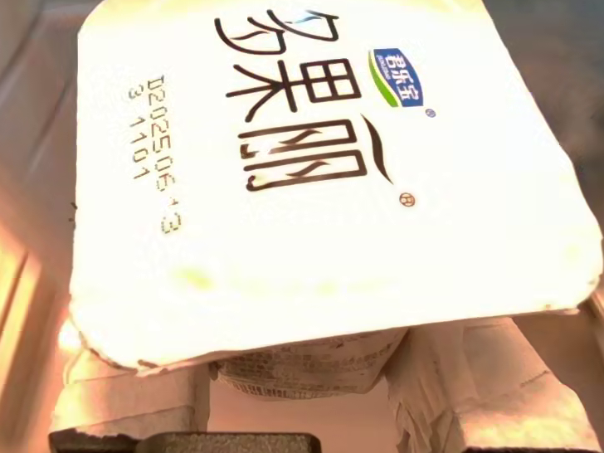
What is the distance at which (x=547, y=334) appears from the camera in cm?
37.5

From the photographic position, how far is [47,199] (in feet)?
0.91

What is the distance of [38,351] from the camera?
38.0cm

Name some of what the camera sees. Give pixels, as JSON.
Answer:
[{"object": "sealed cup", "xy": [323, 156]}]

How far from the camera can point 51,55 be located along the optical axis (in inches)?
10.68

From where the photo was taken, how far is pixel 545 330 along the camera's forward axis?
14.82 inches

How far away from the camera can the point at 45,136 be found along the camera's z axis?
0.27 meters
